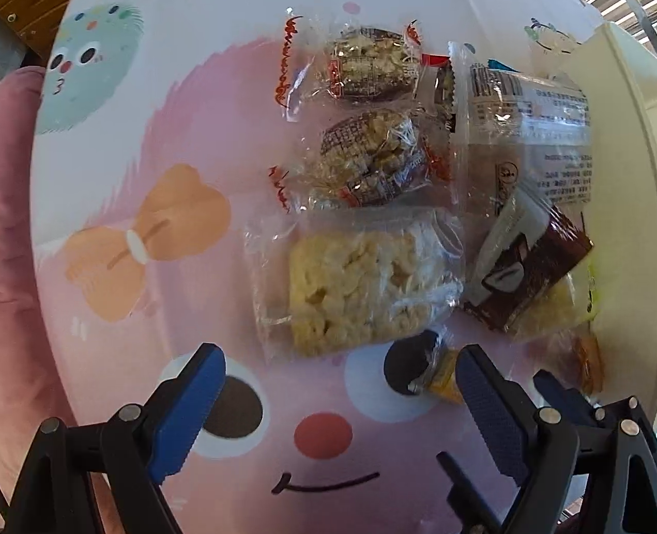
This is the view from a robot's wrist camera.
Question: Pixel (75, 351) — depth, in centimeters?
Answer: 14.5

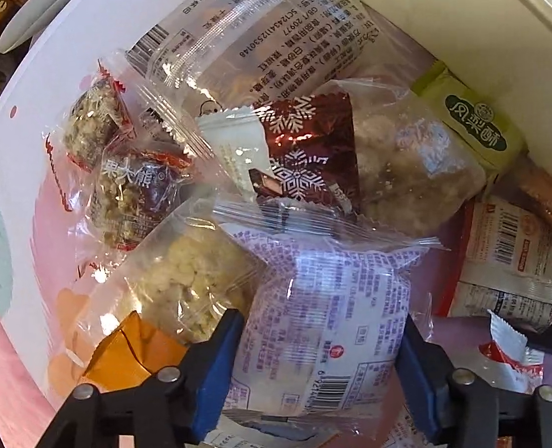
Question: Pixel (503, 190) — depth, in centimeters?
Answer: 12.9

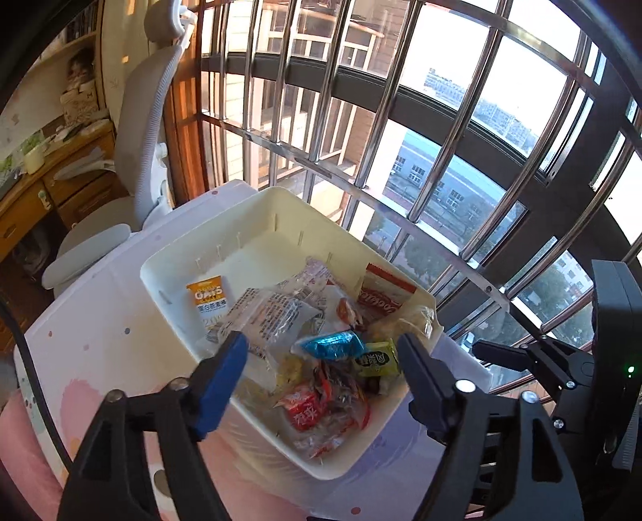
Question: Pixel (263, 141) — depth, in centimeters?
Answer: 52.0

